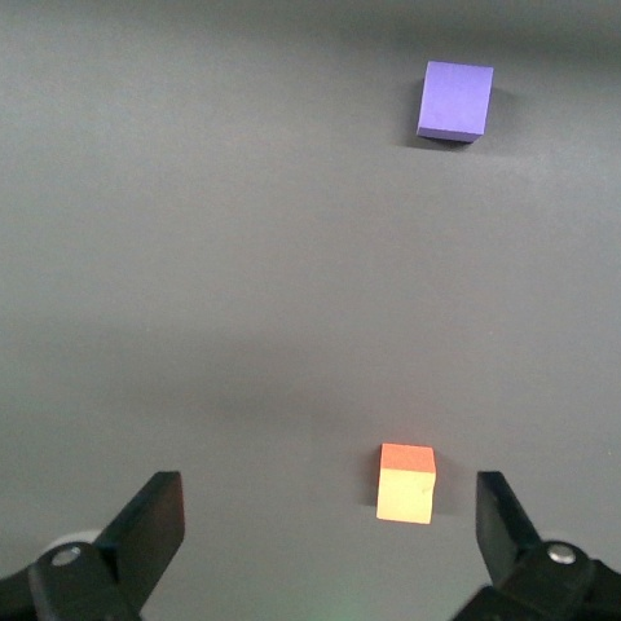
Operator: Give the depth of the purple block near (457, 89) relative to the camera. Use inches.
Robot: Roughly 18.2 inches.
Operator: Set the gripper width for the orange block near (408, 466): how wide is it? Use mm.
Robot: Around 60 millimetres across.
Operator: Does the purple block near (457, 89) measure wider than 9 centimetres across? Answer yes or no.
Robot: No
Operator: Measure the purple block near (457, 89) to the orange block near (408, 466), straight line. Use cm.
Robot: It's about 39.0 centimetres.
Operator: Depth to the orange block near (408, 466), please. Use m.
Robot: Depth: 0.554 metres.
